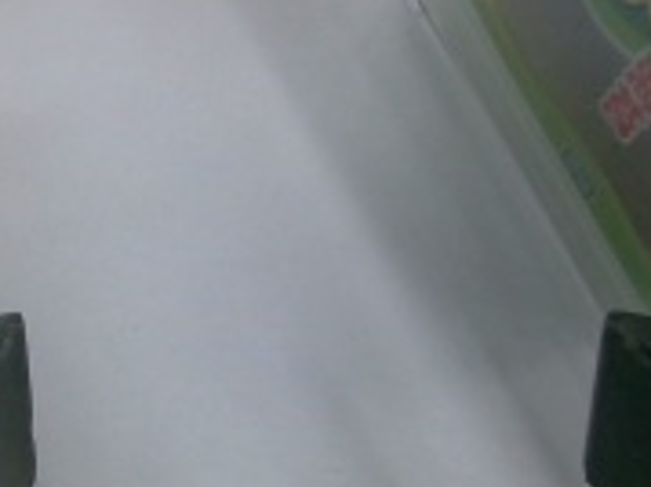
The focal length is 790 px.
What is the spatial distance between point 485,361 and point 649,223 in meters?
0.044

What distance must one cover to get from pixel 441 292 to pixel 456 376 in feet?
0.065

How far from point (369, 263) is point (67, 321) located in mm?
72

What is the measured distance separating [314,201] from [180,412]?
60 millimetres

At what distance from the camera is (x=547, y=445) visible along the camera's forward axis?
0.173m

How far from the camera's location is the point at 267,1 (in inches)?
8.46

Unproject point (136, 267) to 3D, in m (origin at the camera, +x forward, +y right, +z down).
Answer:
(0.185, -0.045, 0.006)

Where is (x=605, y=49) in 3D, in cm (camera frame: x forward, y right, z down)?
(15.5, 5.1, -3.5)

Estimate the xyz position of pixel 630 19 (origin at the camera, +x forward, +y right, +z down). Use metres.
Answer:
(0.144, 0.051, -0.038)

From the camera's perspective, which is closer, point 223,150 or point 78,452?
point 78,452

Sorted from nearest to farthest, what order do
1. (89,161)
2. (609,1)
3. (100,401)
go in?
(609,1)
(100,401)
(89,161)

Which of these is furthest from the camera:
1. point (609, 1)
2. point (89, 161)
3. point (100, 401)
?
point (89, 161)

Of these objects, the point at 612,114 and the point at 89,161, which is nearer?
the point at 612,114

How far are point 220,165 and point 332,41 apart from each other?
0.045m

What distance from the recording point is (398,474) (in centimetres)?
17.0

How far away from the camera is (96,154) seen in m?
0.196

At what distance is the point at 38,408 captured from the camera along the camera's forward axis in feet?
0.563

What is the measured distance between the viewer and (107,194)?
0.631ft

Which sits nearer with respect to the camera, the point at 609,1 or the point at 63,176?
the point at 609,1

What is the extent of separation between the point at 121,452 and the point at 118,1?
0.120 meters

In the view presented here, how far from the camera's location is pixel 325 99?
0.670 ft

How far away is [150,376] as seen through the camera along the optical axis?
17.5 cm

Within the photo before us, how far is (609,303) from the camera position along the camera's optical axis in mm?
186
